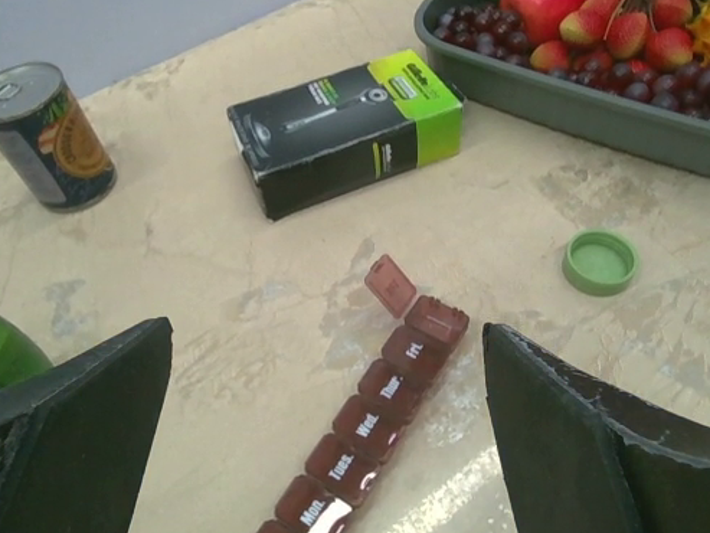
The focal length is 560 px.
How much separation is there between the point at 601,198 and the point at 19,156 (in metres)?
0.474

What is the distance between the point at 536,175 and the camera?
0.478 metres

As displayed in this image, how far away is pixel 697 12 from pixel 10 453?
611 mm

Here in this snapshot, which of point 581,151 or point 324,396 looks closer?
point 324,396

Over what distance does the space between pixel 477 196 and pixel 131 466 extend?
1.287 ft

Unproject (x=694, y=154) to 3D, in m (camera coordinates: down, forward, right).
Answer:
(-0.089, 0.440, 0.271)

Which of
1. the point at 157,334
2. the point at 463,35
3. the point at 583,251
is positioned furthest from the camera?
the point at 463,35

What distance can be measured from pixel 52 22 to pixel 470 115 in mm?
424

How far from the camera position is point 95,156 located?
48.8 centimetres

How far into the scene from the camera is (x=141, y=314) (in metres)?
0.431

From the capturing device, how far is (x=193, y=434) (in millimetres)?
371

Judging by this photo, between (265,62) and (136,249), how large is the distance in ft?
0.887

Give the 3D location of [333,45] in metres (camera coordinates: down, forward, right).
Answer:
(-0.250, 0.624, -0.024)

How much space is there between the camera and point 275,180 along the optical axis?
439mm

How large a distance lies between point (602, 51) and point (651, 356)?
0.290 meters

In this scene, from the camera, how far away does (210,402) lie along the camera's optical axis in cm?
38.3

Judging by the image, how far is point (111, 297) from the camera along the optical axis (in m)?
0.443

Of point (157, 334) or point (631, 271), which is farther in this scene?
point (631, 271)

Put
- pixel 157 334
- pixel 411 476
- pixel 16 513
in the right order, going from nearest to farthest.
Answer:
pixel 16 513 < pixel 157 334 < pixel 411 476

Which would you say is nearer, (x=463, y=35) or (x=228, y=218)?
(x=228, y=218)

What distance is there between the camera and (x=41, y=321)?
1.426ft

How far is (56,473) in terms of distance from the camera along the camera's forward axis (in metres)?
0.092

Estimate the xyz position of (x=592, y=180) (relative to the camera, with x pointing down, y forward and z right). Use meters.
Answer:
(-0.072, 0.469, 0.201)
